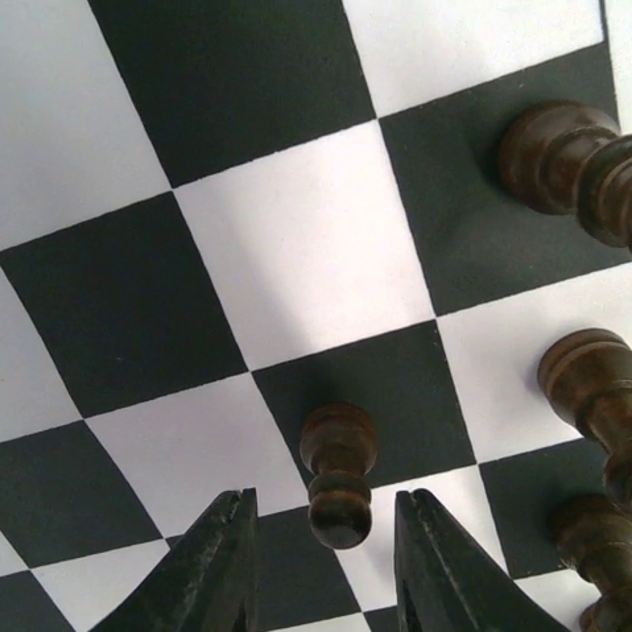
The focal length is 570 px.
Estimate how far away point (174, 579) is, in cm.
6.3
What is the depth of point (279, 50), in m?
0.09
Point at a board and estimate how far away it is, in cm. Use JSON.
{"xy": [82, 302], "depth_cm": 10.9}
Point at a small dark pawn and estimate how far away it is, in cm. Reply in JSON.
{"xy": [339, 454], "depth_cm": 10.7}
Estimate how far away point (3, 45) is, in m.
0.09
